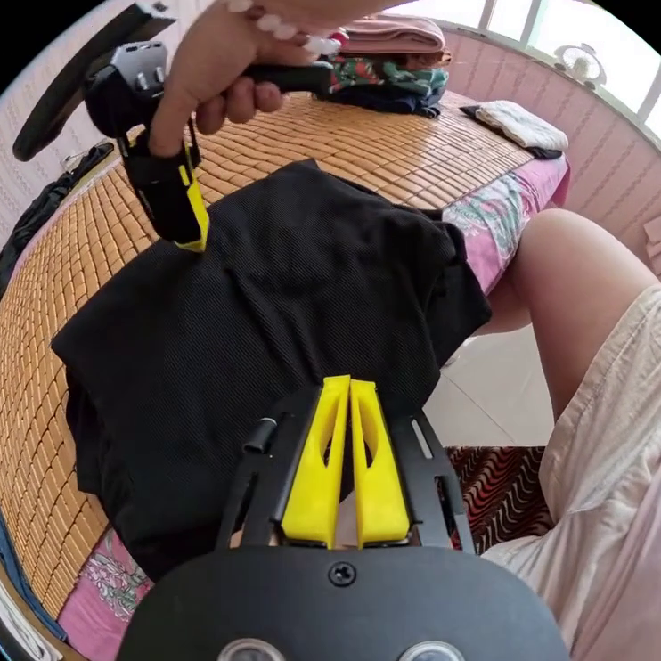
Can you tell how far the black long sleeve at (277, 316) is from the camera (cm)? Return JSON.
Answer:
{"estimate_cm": 21}
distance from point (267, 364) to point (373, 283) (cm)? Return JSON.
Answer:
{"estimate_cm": 11}
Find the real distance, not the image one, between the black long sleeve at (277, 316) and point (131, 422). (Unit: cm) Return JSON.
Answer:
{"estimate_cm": 15}
